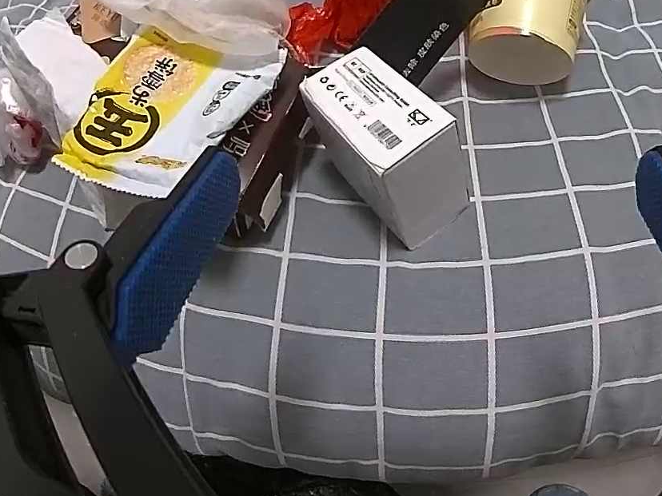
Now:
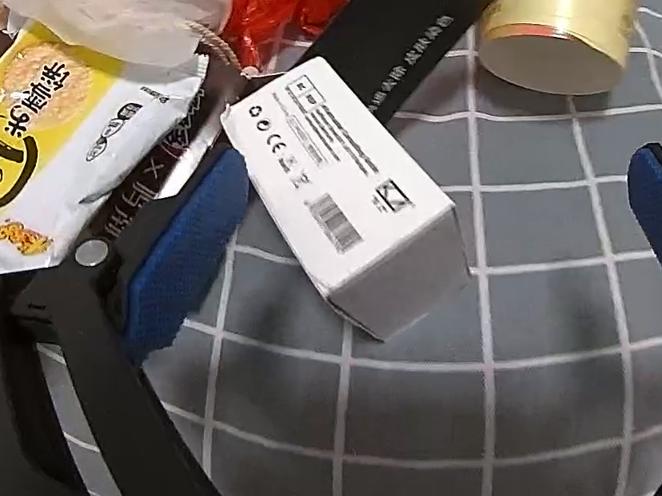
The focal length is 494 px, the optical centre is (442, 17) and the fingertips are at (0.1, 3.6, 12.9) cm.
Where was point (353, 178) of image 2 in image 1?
[393, 109]
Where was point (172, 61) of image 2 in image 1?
[262, 52]
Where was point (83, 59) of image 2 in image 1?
[187, 55]
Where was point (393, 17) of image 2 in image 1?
[410, 25]
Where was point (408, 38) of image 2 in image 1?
[419, 39]
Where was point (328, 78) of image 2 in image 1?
[371, 58]
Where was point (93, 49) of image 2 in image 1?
[201, 46]
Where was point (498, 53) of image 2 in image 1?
[482, 52]
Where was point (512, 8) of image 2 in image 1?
[489, 17]
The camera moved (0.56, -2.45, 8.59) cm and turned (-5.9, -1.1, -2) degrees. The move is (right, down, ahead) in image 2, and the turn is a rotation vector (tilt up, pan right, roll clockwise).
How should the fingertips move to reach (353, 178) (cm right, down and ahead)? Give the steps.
Match in image 1: (393, 109)
Lens distortion: small
With the camera's turn undone = (393, 109) rotated by (5.9, 1.1, 2) degrees = (401, 56)
Parallax in y = 56 − 178 = -122 px
Pixels from centre = 56 − 17 = 39 px
Depth = (focal length × move down − pixels from centre × move ahead) ÷ parallax = (494 × (-2.45) − 39 × 8.59) ÷ (-122) = (-1210.3 − 335.01) ÷ (-122) = -1545.31 ÷ (-122) = 12.7 cm
Right of the camera ≈ -2.4 cm
Down from the camera ≈ 4.3 cm
From the fingertips = (right, down, depth) − fingertips = (-2.4, 4.3, 12.7) − (0.1, 3.6, 12.9) = (-2.5, 0.7, -0.2) cm
Is that point where the fingertips would close? maybe
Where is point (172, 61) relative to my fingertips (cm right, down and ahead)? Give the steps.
Match in image 1: (262, 52)
Lens distortion: too large to triangulate
Depth ≈ 14.6 cm
Right of the camera ≈ -9.0 cm
Down from the camera ≈ 1.4 cm
From the fingertips = (right, down, depth) − fingertips = (-9.0, 1.4, 14.6) − (0.1, 3.6, 12.9) = (-9.1, -2.2, 1.7) cm
Is that point where the fingertips would close? no
